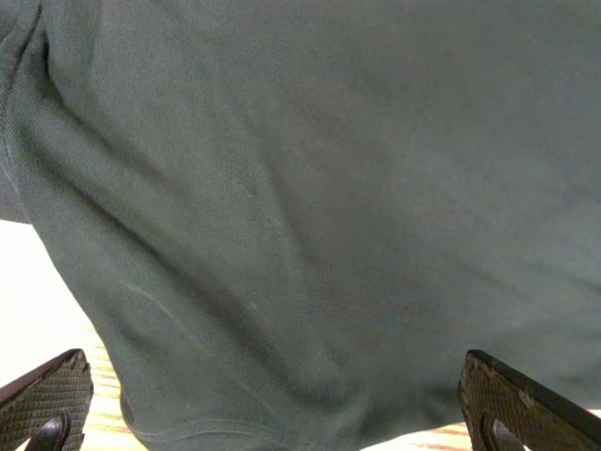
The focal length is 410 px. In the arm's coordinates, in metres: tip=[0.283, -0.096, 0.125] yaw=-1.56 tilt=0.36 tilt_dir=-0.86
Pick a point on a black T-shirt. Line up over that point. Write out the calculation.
Black T-shirt: at (346, 188)
Spot straight below the gripper: (208, 234)
Gap right in the picture ≈ 0.081 m
Gap up in the picture ≈ 0.022 m
Picture right, in the arm's axes = (cos(yaw), sin(yaw)) = (cos(-1.56), sin(-1.56)) = (0.011, -1.000)
Picture up, in the arm's axes = (-sin(yaw), cos(yaw)) = (1.000, 0.011)
Move = gap right × picture right + gap up × picture up = 0.081 × (0.011, -1.000) + 0.022 × (1.000, 0.011) = (0.023, -0.081) m
Goal = tip + move = (0.283, -0.096) + (0.023, -0.081) = (0.306, -0.177) m
Distance to move = √(0.023² + (-0.081)²) = 0.084 m
Lined up to begin with (within 0.02 m)? 0.084 ≥ 0.02, so no
